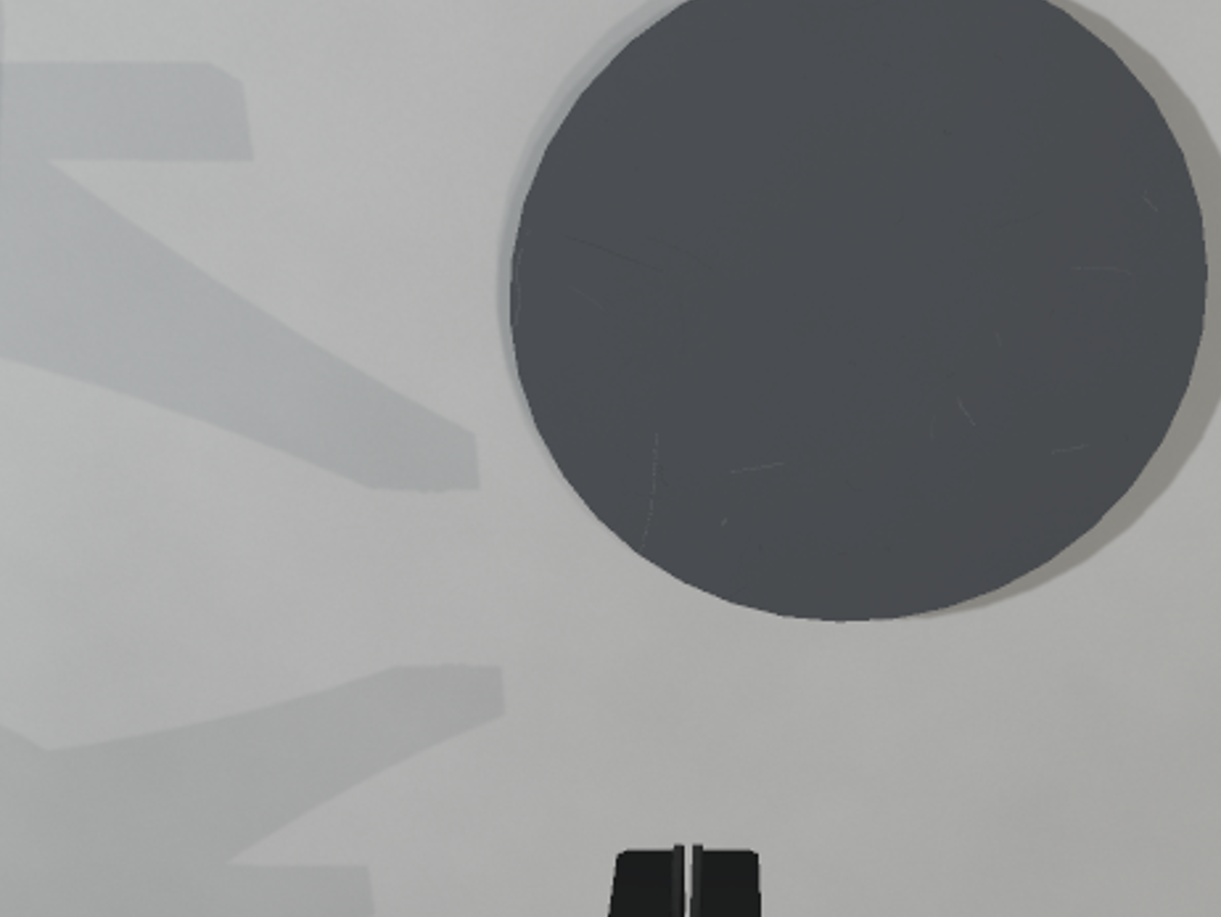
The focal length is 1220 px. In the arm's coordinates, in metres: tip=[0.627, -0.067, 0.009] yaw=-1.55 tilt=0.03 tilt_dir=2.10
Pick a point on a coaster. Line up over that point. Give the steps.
Coaster: at (857, 289)
Going straight down, the gripper lands at: (710, 591)
Error right in the image: about 0.021 m
Error up in the image: about 0.051 m
Image right, in the arm's axes = (cos(yaw), sin(yaw)) = (cos(-1.55), sin(-1.55)) = (0.021, -1.000)
Image up, in the arm's axes = (-sin(yaw), cos(yaw)) = (1.000, 0.021)
Move = error right * image right + error up * image up = 0.021 * (0.021, -1.000) + 0.051 * (1.000, 0.021) = (0.051, -0.020) m
New position = tip + move = (0.627, -0.067) + (0.051, -0.020) = (0.678, -0.087) m
Length of the move = sqrt(0.051^2 + (-0.020)^2) = 0.055 m
Lined up before the move (within 0.02 m)? 0.055 >= 0.02, so no
